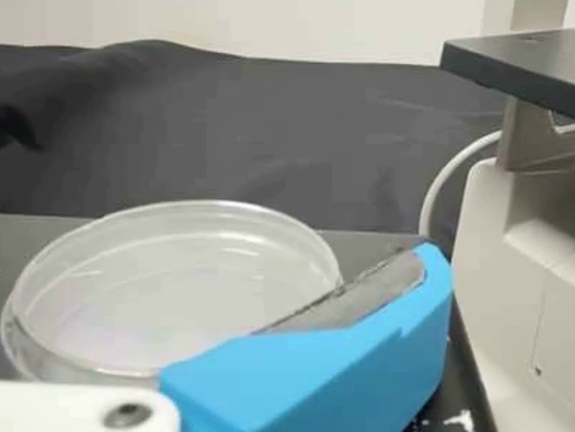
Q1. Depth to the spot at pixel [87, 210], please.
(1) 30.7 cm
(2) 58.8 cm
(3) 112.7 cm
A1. 2

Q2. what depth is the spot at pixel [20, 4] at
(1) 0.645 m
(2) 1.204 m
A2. 2

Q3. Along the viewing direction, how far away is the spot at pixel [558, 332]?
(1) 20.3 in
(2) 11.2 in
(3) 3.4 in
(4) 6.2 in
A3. 2

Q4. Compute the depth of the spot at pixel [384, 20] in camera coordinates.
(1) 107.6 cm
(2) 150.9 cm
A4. 1

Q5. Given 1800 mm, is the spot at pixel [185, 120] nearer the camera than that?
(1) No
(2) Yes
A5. 2

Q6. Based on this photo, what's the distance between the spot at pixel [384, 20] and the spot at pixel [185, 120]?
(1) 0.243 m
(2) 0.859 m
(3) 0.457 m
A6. 3

